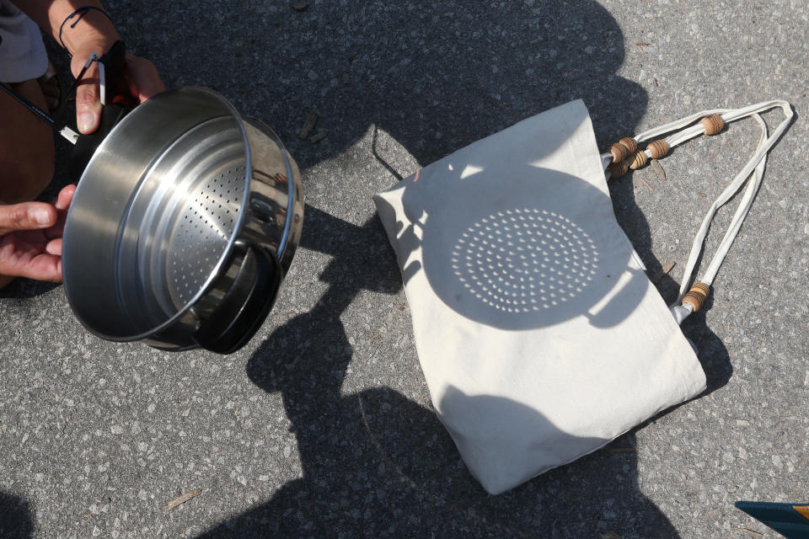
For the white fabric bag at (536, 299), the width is 0.333 meters.
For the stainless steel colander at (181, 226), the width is 0.241 meters.
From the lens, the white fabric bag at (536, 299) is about 0.721 meters away.
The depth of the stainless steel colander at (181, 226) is 0.690 meters.
